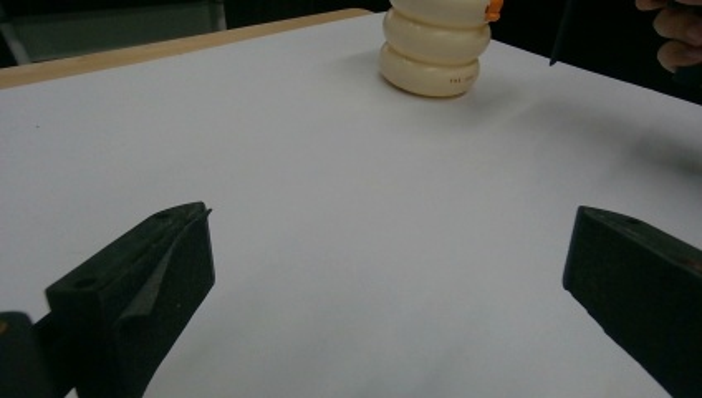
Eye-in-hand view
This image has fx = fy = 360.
Less than 400 mm from the camera: is that where the spot at x=229, y=145 is? Return a boolean.
True
Which of the spot at x=259, y=221 and the spot at x=227, y=287 is at the greater distance from the camera? Answer in a sentence.
In this photo, of the spot at x=259, y=221 and the spot at x=227, y=287, the more distant one is the spot at x=259, y=221.
Compute the depth of the spot at x=621, y=83 in camera coordinates. (Unit: millimeters) Answer in a sentence.
Seen from the camera, the spot at x=621, y=83 lies at a depth of 442 mm.
What's the spatial distance between the spot at x=166, y=319 and the spot at x=585, y=141? (Unit: millimeters) Answer in a sentence.
Going straight from the spot at x=166, y=319 to the spot at x=585, y=141 covers 364 mm.
Is the camera more than 200 mm away from the spot at x=282, y=334? Return a boolean.
False
More than 100 mm between the camera and the spot at x=166, y=319? Return a boolean.
False
I need to know: is the spot at x=585, y=141 over 600 mm from the camera? Return a boolean.
False
